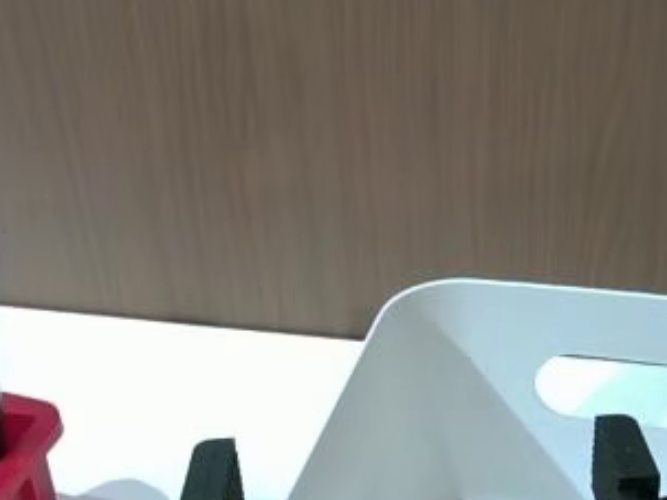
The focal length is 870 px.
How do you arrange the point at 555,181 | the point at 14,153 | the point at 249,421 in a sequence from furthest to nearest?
1. the point at 14,153
2. the point at 249,421
3. the point at 555,181

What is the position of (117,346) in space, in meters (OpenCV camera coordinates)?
(-0.127, 0.057, 0.532)

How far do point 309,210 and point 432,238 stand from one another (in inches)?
2.74

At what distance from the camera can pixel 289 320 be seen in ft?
1.714

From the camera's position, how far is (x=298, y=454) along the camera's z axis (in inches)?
17.09

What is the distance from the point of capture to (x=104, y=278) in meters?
0.544

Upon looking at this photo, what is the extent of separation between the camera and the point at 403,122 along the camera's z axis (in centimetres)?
43.7

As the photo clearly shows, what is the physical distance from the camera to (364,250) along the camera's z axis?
1.583ft

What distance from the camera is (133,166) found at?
49.7 centimetres

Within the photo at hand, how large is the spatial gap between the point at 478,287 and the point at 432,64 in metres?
0.137

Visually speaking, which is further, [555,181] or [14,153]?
[14,153]

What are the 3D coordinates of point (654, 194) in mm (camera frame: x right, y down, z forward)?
(159, -27, 418)

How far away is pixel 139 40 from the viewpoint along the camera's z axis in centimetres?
45.5

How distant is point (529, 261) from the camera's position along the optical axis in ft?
1.500

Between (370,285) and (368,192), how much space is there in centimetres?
5.9

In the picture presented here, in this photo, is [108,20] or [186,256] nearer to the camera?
[108,20]

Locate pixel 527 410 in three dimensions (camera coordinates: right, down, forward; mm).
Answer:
(78, 64, 348)

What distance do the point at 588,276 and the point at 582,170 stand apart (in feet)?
0.203

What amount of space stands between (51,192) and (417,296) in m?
0.280

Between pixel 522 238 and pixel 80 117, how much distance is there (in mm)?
253

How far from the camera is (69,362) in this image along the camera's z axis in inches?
20.57

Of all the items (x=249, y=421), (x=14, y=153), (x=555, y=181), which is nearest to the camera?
(x=555, y=181)

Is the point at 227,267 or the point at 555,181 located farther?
the point at 227,267
